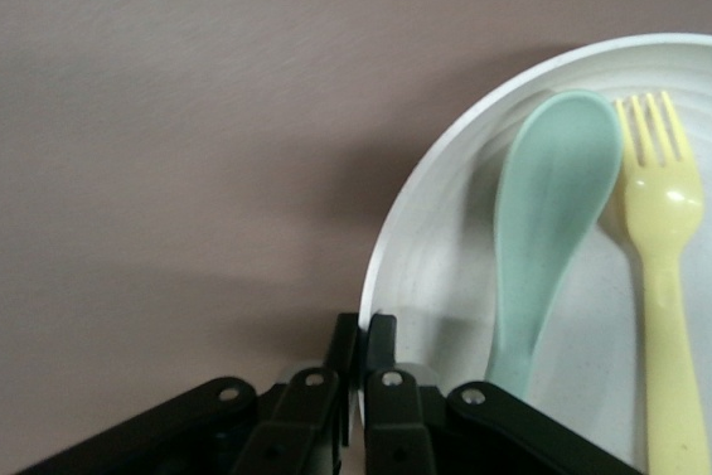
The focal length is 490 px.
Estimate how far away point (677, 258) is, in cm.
16.5
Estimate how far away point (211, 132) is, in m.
0.172
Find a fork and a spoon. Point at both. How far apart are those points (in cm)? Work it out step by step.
Fork: at (662, 184), depth ≈ 15.7 cm
Spoon: at (563, 159), depth ≈ 15.4 cm
Offset in the image plane ≈ 3.4 cm
Depth offset = 15.7 - 15.4 = 0.3 cm
Distance = √(offset in the image plane² + depth offset²) = √(3.4² + 0.3²) = 3.4 cm
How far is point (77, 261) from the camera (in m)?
0.175
